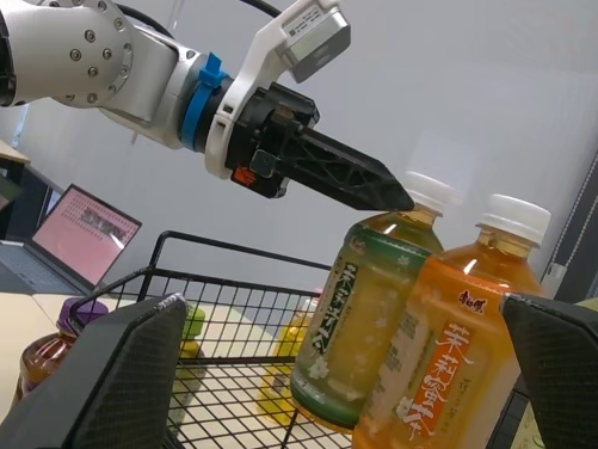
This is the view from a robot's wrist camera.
Question: If this photo were turned upside down, would the white cap at (519,217) show up to the right or left of the laptop?
(A) right
(B) left
Answer: B

Question: Someone ordered these by distance from the lens, farthest first: the laptop, then the white cap at (519,217). Is that wrong or correct?
(A) correct
(B) wrong
Answer: A

Question: If the white cap at (519,217) were nudged toward the picture's centre line, which way would it travel, left or right?
(A) left
(B) right
Answer: A

